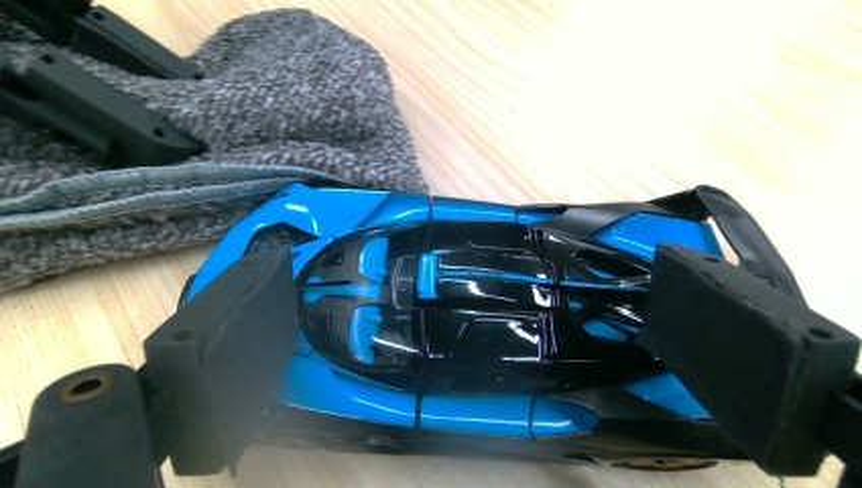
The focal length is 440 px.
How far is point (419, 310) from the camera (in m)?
0.098
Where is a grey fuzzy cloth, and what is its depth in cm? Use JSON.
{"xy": [291, 114], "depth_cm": 12.2}
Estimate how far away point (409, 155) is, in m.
0.139
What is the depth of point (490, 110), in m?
0.182
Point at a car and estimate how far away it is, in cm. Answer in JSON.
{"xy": [474, 299], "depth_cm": 9.7}
